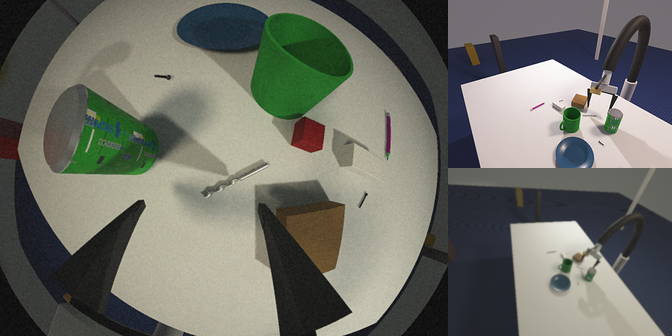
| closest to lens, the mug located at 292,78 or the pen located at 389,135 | the mug |
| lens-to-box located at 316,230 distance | 0.134 m |
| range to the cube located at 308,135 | 0.143 m |
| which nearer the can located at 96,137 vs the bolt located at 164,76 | the can |
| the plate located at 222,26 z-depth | 0.181 m |
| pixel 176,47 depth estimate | 0.185 m |
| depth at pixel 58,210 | 0.178 m |
